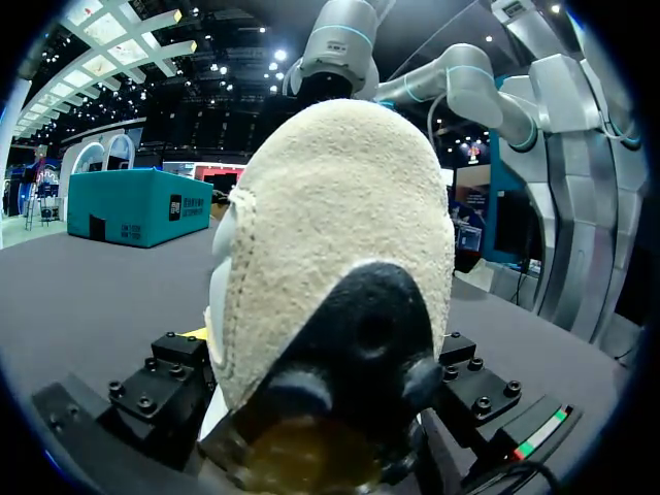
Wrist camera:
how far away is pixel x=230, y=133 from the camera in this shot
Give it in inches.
176.8 inches
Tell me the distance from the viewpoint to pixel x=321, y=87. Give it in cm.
21.3 centimeters
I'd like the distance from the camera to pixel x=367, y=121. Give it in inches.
2.3 inches
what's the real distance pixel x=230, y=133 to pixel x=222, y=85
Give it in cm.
150.8 centimeters
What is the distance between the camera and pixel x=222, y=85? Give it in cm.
402.3 centimeters
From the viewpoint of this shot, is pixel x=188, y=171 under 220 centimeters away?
nope
